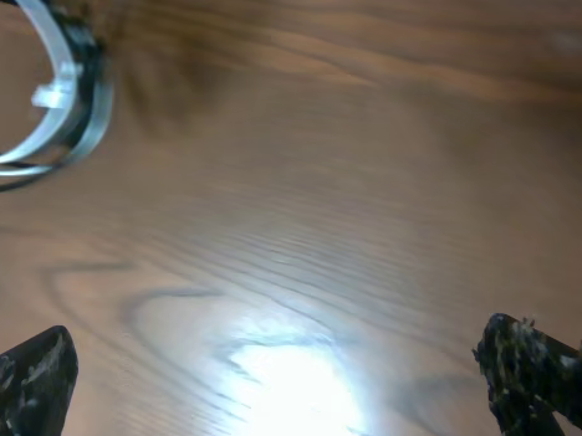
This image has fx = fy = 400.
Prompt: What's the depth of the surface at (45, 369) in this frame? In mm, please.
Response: approximately 80 mm

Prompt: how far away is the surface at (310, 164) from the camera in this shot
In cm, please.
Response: approximately 30.5 cm

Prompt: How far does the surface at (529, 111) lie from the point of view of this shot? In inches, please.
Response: approximately 10.6 in

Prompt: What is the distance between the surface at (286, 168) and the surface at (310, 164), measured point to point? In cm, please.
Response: approximately 1.8 cm

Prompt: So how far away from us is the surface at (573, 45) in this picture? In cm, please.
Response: approximately 26.3 cm

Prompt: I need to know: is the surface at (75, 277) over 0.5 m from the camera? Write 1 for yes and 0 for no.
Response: 0

